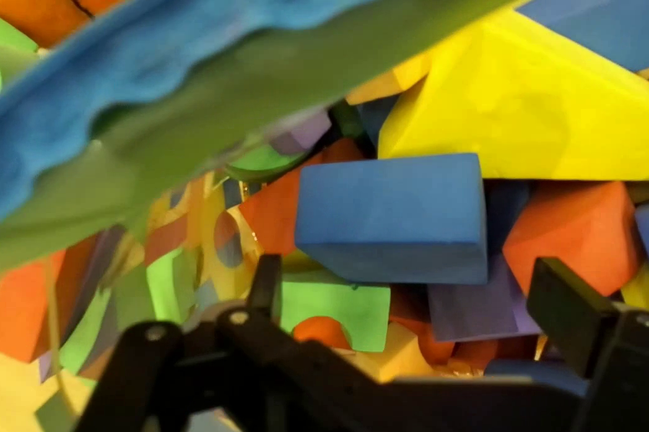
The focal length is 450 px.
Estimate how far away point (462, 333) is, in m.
0.251
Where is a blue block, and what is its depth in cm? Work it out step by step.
Position in the image: (391, 202)
Endpoints: (296, 219), (485, 219)
Apparent span = 485 - 296 = 189 px
Physical span ≈ 7.7 cm
Distance from the camera = focal length · physical span / apparent span = 450 · 7.7 / 189 = 18.3 cm
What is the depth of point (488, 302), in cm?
23.2
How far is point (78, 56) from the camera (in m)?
0.060
